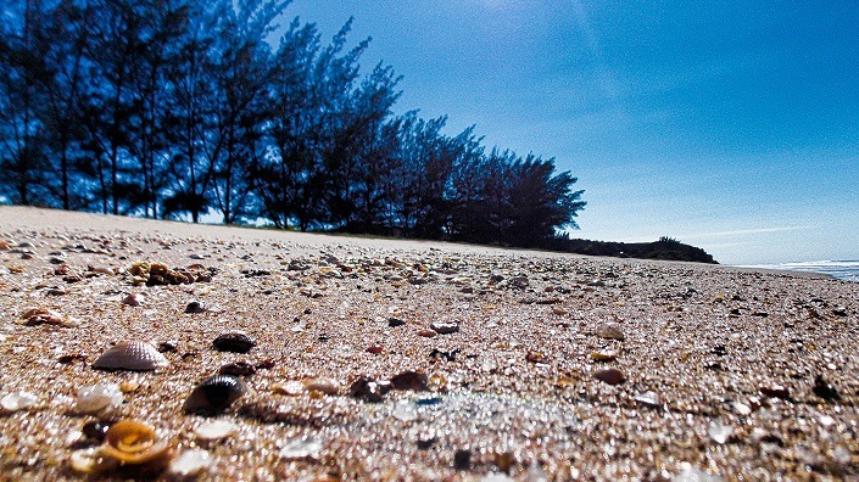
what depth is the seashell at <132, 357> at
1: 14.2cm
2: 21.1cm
1

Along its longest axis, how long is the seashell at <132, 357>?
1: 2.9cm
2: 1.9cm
2

